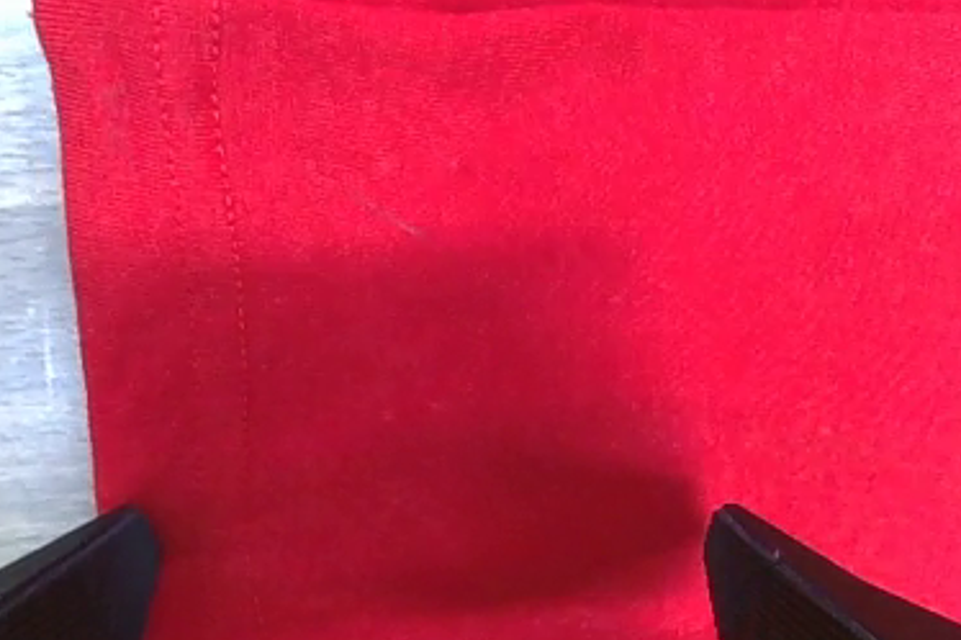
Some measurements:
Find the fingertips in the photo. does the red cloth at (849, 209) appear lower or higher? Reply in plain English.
The red cloth at (849, 209) is higher in the photo.
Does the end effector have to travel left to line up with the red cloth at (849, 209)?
No
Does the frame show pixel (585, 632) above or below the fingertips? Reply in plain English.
In the frame, pixel (585, 632) is below the fingertips.
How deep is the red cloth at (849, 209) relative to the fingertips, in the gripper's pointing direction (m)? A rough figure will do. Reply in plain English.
Projected onto the approach axis, the distance from the fingertips to the red cloth at (849, 209) comes to 0.03 m.
